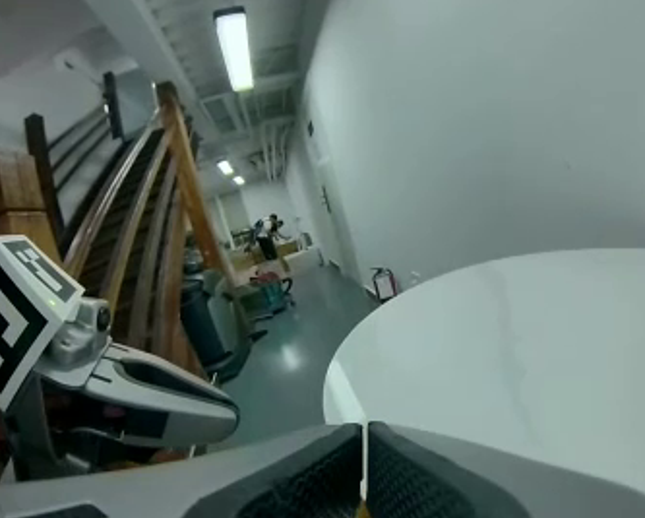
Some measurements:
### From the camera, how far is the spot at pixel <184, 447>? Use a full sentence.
The depth of the spot at pixel <184, 447> is 0.17 m.

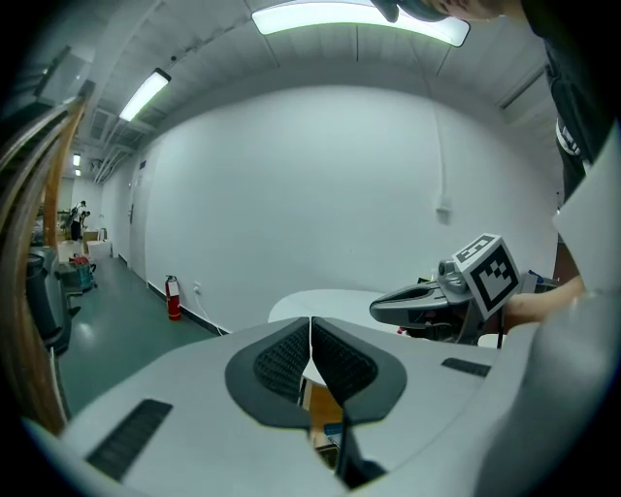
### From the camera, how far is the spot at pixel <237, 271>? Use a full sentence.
The depth of the spot at pixel <237, 271> is 1.02 m.

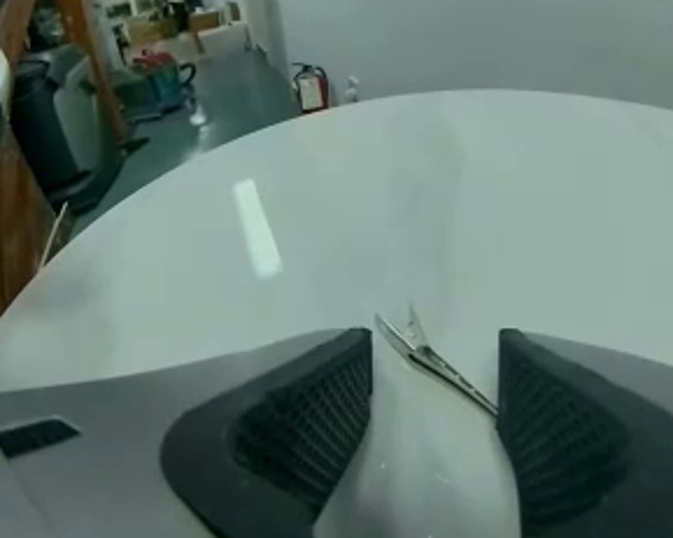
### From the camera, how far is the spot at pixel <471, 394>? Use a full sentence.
The depth of the spot at pixel <471, 394> is 0.12 m.

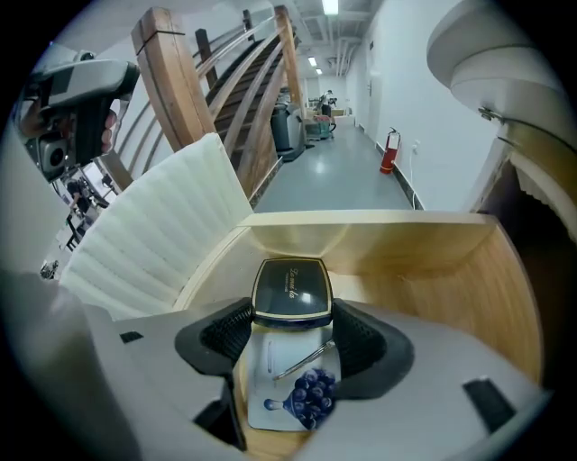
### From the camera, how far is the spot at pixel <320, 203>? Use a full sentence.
The depth of the spot at pixel <320, 203> is 1.15 m.

